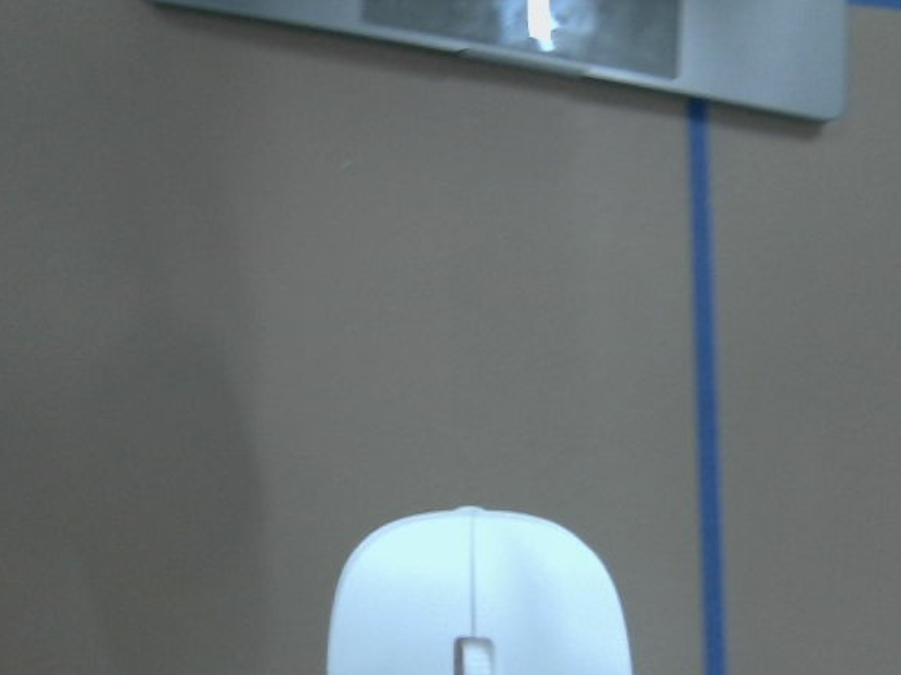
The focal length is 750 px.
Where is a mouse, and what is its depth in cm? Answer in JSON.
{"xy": [512, 585], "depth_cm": 11.7}
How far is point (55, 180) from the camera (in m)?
0.271
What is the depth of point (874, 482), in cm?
33.0
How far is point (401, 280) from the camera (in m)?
0.294
